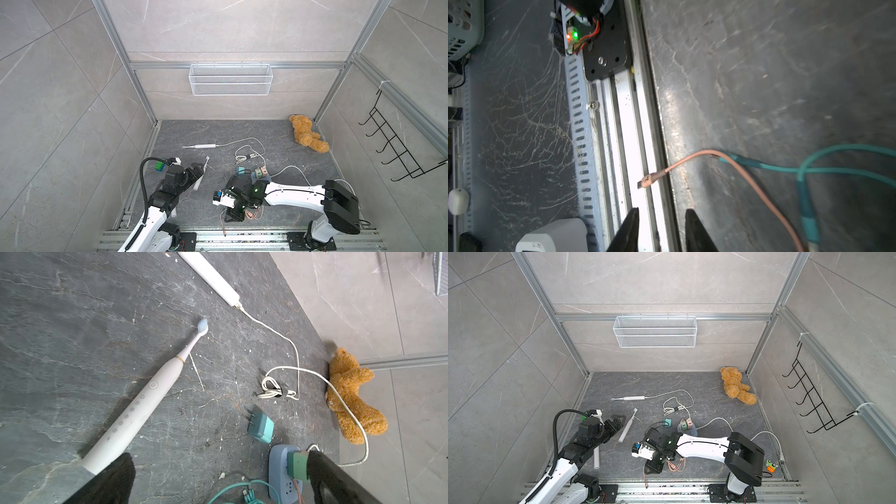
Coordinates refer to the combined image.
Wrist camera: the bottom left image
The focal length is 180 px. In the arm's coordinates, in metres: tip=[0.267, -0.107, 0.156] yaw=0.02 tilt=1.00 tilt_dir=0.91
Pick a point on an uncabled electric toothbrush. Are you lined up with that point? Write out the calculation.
Uncabled electric toothbrush: at (143, 404)
Going straight down, the gripper lands at: (221, 464)
Offset right in the image ≈ 0.003 m
Offset up in the image ≈ 0.034 m
Image right, in the arm's axes = (cos(yaw), sin(yaw)) = (cos(0.02), sin(0.02)) = (1.000, 0.020)
Image up, in the arm's axes = (-sin(yaw), cos(yaw)) = (-0.020, 1.000)
Move = offset right × image right + offset up × image up = 0.003 × (1.000, 0.020) + 0.034 × (-0.020, 1.000) = (0.002, 0.034) m
Goal = tip + move = (0.267, -0.107) + (0.002, 0.034) = (0.269, -0.073) m
Length of the move = √(0.002² + 0.034²) = 0.034 m
Lined up (within 0.02 m)? 0.034 ≥ 0.02, so no
